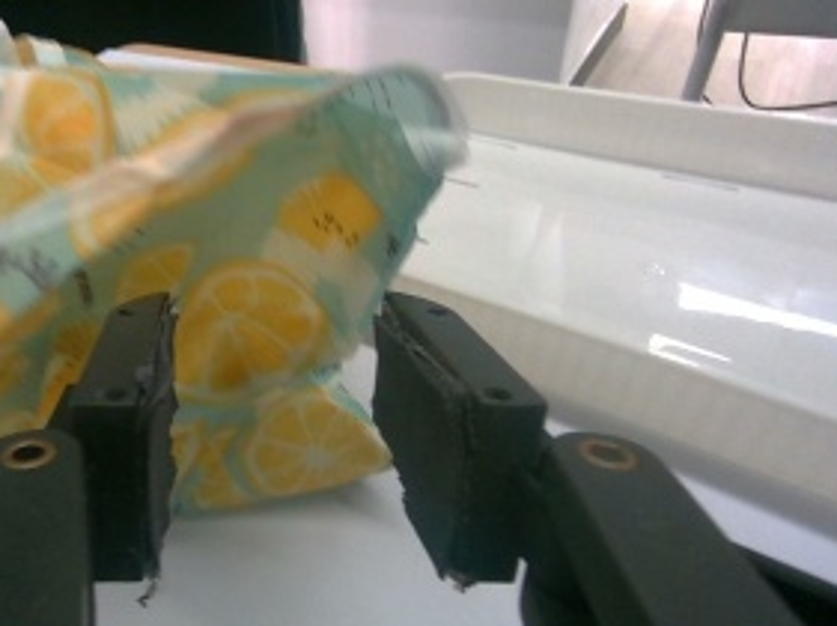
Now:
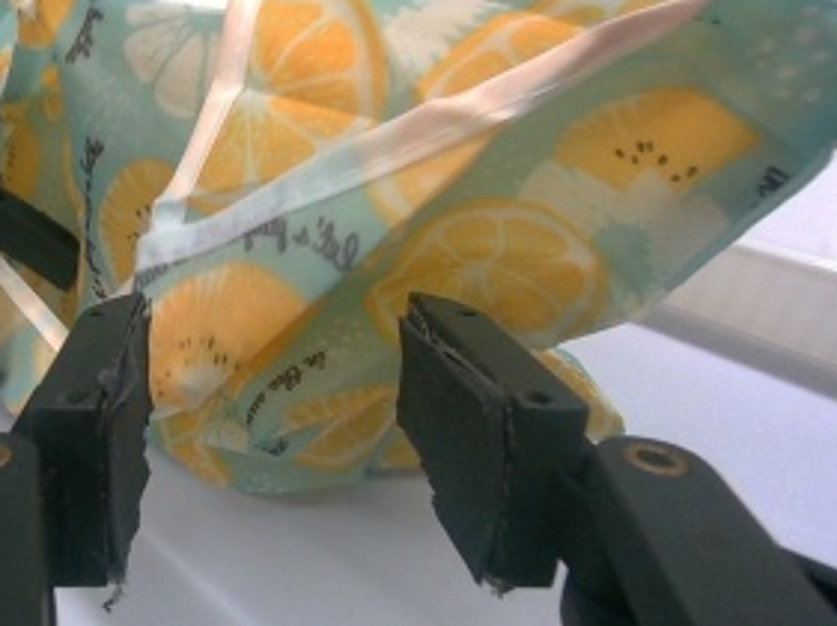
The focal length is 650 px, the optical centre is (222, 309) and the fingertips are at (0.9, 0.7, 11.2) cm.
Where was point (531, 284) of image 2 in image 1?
[269, 331]
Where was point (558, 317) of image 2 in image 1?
[290, 359]
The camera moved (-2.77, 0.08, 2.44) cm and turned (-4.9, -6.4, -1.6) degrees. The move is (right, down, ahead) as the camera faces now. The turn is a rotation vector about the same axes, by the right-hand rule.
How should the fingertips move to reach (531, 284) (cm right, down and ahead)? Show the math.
In image 1: (269, 331)
Lens distortion: small
Corrected for the turn = (269, 331) rotated by (4.9, 6.4, 1.6) degrees = (343, 278)
Shift in x = 343 - 531 = -188 px
Pixels from centre = 343 - 222 = 121 px
Depth = (focal length · move right - pixels from centre · move ahead) / shift = (650 · (-2.77) - 121 · 2.44) / (-188) = (-1800.5 - 295.24) / (-188) = -2095.74 / (-188) = 11.1 cm
Right of the camera = (x - centre x) · depth / focal length = (531 - 222) · 11.1 / 650 = 5.3 cm
Down from the camera = (y - centre y) · depth / focal length = (284 - 309) · 11.1 / 650 = -0.4 cm
From the fingertips = (right, down, depth) - fingertips = (5.3, -0.4, 11.1) - (0.9, 0.7, 11.2) = (4.4, -1.1, -0.1) cm
Between the fingers? maybe
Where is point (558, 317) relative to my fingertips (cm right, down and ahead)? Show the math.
In image 1: (290, 359)
Lens distortion: small
Corrected for the turn = (290, 359) rotated by (4.9, 6.4, 1.6) degrees = (364, 307)
Shift in x = 364 - 558 = -194 px
Pixels from centre = 364 - 222 = 142 px
Depth = (focal length · move right - pixels from centre · move ahead) / shift = (650 · (-2.77) - 142 · 2.44) / (-194) = (-1800.5 - 346.48) / (-194) = -2146.98 / (-194) = 11.1 cm
Right of the camera = (x - centre x) · depth / focal length = (558 - 222) · 11.1 / 650 = 5.7 cm
Down from the camera = (y - centre y) · depth / focal length = (317 - 309) · 11.1 / 650 = 0.1 cm
From the fingertips = (right, down, depth) - fingertips = (5.7, 0.1, 11.1) - (0.9, 0.7, 11.2) = (4.8, -0.6, -0.1) cm
Between the fingers? maybe
